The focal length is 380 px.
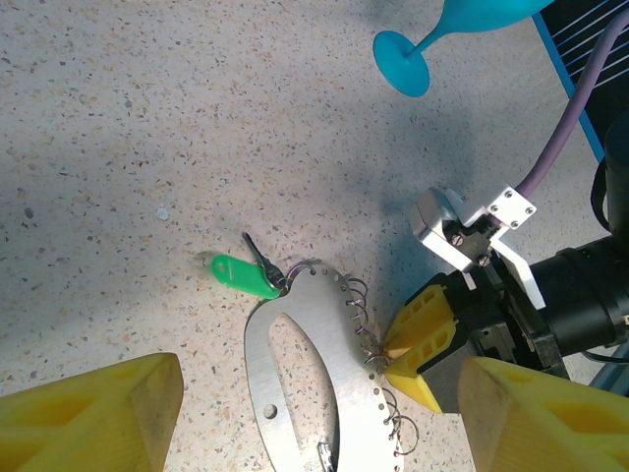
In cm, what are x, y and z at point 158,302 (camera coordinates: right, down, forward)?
(-8.6, 3.7, 21.0)

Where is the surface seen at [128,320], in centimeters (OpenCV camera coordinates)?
(-9.8, 4.5, 20.0)

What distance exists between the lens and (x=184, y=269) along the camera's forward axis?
222 mm

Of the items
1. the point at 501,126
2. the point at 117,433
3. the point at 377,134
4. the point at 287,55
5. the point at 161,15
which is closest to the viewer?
the point at 117,433

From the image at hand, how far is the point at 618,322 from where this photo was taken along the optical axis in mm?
205

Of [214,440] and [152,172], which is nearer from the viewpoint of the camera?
[214,440]

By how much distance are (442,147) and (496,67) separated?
0.203 m

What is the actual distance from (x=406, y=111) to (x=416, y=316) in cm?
20.6

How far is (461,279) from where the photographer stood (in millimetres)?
258

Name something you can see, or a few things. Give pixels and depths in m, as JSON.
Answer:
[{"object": "green tag", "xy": [244, 276], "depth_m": 0.230}]

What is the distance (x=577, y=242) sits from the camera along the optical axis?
0.480 meters

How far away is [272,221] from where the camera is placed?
261 millimetres

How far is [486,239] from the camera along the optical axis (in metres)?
0.198

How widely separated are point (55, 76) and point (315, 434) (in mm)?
260

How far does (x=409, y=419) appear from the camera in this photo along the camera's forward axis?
0.900 ft

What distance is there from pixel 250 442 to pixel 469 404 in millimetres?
165

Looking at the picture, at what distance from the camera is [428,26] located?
435 millimetres

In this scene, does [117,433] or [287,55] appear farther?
[287,55]
